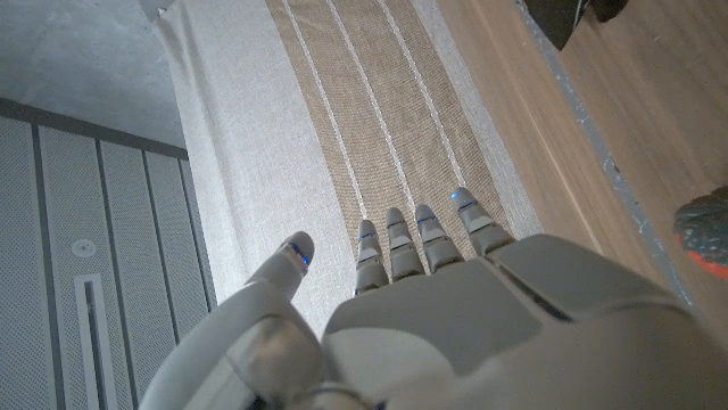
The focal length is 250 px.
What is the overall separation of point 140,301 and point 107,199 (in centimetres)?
46.6

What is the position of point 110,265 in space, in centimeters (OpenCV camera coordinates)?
(-107.8, 21.8, 110.2)

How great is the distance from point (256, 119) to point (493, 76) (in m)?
0.60

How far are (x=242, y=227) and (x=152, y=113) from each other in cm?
105.2

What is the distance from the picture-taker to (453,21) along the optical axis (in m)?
0.49

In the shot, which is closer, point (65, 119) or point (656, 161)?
point (656, 161)

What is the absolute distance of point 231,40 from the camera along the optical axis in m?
0.78

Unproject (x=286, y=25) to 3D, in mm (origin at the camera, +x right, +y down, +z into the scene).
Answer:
(-203, -475, 706)

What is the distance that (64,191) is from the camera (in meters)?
1.09

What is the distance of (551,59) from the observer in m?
0.24

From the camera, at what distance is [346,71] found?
626 mm

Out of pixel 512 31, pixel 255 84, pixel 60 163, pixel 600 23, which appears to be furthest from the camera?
pixel 60 163

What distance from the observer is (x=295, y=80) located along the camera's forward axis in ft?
2.23

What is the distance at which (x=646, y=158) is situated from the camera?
181 millimetres

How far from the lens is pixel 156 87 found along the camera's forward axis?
1.18m

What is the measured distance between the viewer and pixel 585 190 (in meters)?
0.28

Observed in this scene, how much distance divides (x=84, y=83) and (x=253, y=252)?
1.17m

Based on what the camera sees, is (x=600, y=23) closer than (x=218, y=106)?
Yes

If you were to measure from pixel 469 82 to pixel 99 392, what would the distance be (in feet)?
4.98

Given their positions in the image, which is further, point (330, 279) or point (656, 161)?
point (330, 279)

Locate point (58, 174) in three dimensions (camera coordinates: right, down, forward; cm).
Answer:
(-130.7, -14.6, 110.3)

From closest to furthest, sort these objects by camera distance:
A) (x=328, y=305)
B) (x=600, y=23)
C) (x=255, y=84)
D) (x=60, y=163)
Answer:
(x=600, y=23) → (x=328, y=305) → (x=255, y=84) → (x=60, y=163)

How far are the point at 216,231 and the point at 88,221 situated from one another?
2.761ft
